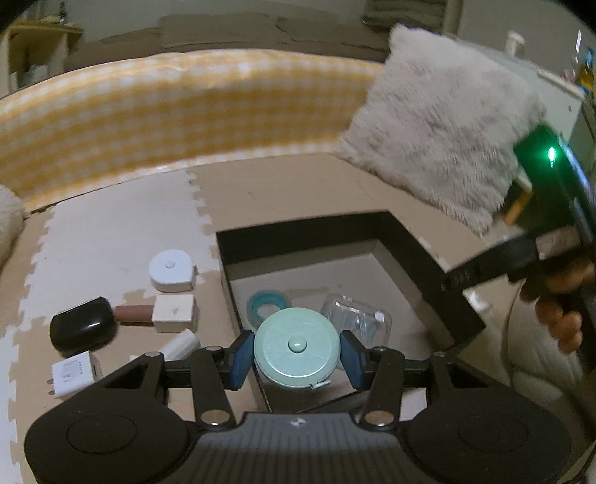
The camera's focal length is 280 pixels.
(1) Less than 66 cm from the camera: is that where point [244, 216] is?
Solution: Yes
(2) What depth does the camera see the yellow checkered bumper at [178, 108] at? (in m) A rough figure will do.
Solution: 0.37 m from the camera.
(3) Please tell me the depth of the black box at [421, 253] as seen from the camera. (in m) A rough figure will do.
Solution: 0.27 m, roughly.
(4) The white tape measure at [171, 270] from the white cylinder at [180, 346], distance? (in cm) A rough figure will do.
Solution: I'd say 10 cm.
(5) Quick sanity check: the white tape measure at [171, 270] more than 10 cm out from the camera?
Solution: Yes
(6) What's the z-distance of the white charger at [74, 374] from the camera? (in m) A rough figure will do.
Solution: Looks like 0.17 m.
